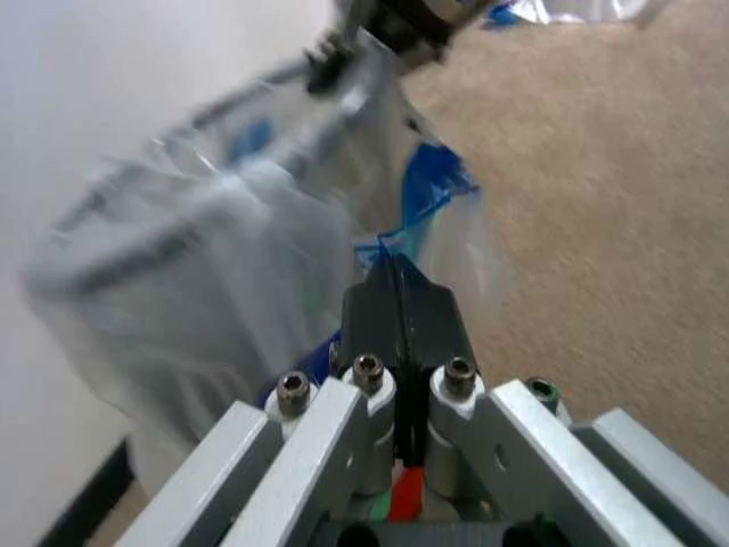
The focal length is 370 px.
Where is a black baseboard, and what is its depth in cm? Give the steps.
Position in the image: (87, 512)
Opposite edges: (81, 492), (108, 513)
Size in pixels = √((108 - 81)² + (513 - 492)²) = 34 px
Actual size ≈ 4.3 cm
Depth = focal length × actual size / size in pixels = 370 × 4.3 / 34 = 46.8 cm
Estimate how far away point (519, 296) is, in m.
0.50
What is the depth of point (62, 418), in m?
0.45
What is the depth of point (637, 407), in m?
0.38
